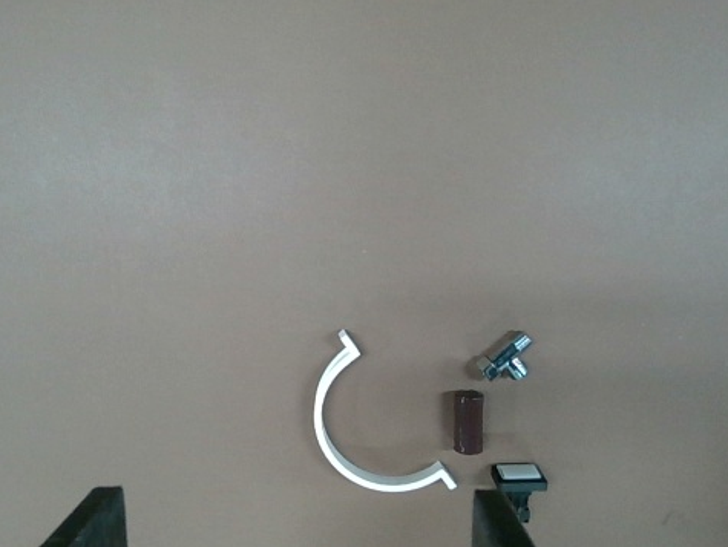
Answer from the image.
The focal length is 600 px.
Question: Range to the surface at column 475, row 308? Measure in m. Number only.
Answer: 0.617

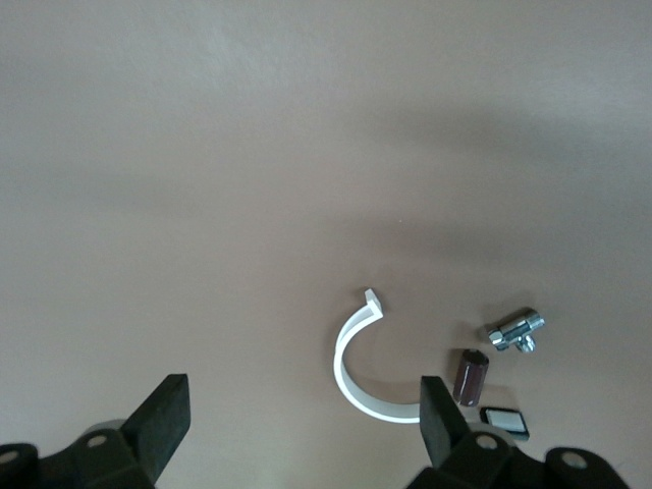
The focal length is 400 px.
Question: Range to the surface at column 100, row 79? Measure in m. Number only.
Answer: 0.377

